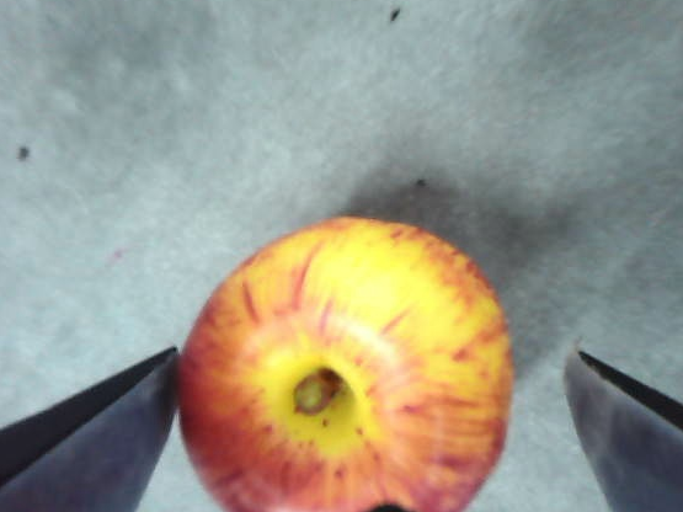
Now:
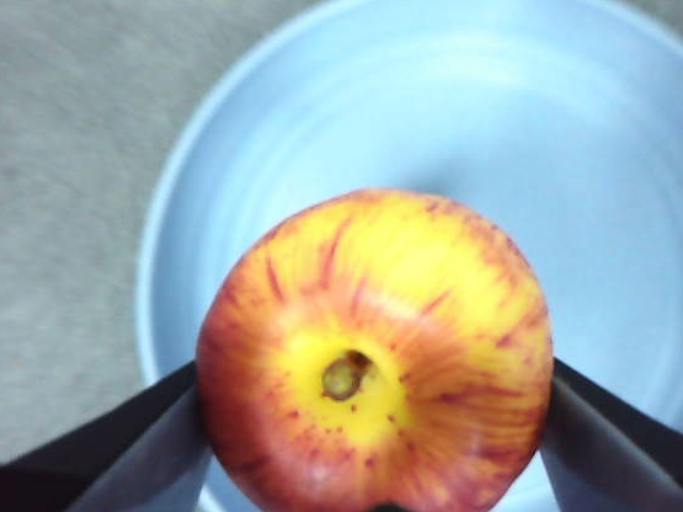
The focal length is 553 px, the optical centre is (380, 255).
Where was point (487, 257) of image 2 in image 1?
moved
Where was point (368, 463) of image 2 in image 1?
moved
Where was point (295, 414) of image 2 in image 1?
moved
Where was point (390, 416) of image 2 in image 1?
moved
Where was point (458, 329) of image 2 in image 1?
moved
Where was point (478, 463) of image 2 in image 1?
moved
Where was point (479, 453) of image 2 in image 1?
moved
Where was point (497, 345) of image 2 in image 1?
moved
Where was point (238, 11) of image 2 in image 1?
out of view
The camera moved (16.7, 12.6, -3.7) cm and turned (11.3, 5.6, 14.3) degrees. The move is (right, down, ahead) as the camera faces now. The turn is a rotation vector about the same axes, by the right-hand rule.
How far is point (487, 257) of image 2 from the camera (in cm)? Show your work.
Match in image 1: it moved, so can't triangulate
Estimated depth ~ 9.5 cm
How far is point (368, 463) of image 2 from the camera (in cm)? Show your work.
Match in image 1: it moved, so can't triangulate
Estimated depth ~ 9.2 cm
